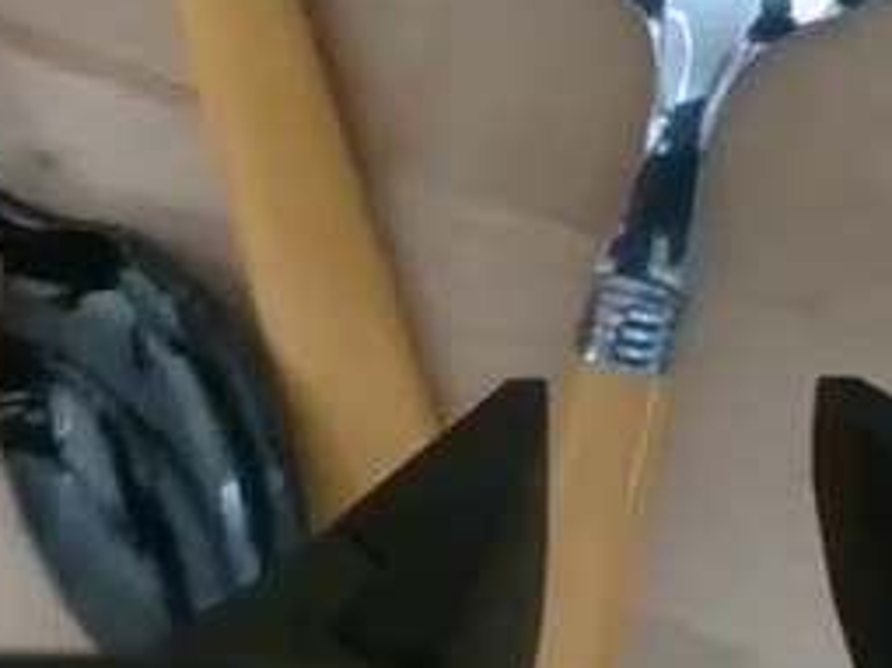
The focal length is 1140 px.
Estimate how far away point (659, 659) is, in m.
0.16
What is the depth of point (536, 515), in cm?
9.0
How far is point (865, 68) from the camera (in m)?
0.13
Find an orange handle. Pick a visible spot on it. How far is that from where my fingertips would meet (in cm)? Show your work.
Where the fingertips would meet: pixel (678, 424), depth ≈ 10.9 cm
Orange handle: pixel (302, 225), depth ≈ 13.2 cm
Ahead = object depth - fingertip depth = 13.2 - 10.9 = 2.3 cm
Right of the fingertips ≈ -4.1 cm
Down from the fingertips ≈ -1.9 cm
Total distance = sqrt(ahead^2 + right^2 + down^2) = sqrt(2.3^2 + (-4.1)^2 + (-1.9)^2) = 5.1 cm
